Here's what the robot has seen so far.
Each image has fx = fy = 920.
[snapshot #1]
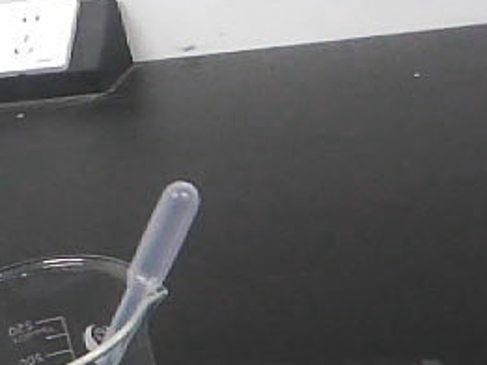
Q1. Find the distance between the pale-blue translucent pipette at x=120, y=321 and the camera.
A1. 0.295 metres

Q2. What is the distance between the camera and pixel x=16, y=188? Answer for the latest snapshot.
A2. 0.649 metres

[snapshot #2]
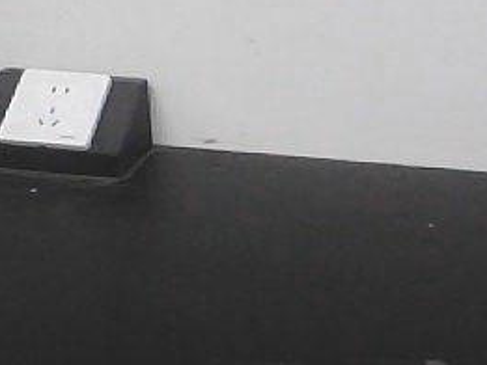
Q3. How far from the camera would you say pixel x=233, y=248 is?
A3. 0.702 metres

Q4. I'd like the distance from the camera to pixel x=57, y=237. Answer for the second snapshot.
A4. 0.720 metres

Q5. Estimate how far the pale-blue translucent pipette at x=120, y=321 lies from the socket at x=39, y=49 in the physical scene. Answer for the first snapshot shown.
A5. 0.581 metres

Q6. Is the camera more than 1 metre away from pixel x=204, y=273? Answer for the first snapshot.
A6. No

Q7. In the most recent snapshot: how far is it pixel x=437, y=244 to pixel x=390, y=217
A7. 0.058 metres

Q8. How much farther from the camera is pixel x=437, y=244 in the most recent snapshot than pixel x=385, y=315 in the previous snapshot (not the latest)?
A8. 0.281 metres

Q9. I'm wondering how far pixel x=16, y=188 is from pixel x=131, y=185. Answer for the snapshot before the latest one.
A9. 0.086 metres

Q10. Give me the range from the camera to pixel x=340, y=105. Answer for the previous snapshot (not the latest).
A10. 0.692 metres

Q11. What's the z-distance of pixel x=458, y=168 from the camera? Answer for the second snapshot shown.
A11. 0.839 metres

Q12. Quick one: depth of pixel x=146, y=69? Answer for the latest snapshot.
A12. 0.871 metres

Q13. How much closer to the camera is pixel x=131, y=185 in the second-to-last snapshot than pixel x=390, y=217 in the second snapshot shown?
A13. 0.130 metres

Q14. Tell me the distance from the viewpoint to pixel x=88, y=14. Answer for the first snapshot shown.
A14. 0.853 metres

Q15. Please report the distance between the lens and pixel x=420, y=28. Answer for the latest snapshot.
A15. 0.798 metres

